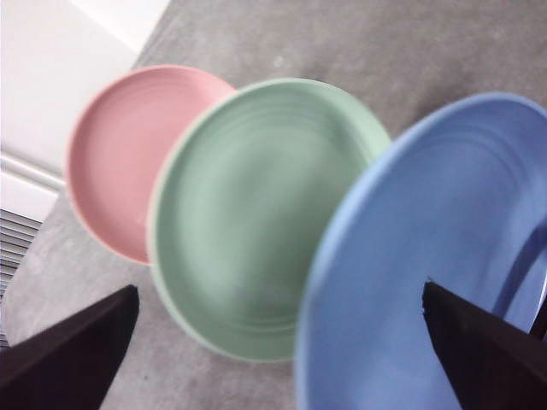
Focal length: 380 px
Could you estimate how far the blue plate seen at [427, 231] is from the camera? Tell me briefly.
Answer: Roughly 7.1 inches from the viewpoint.
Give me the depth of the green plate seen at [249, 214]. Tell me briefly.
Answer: Roughly 10.8 inches.
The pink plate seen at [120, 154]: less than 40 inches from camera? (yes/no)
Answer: yes
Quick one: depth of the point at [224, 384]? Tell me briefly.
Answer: Close to 14.8 inches.
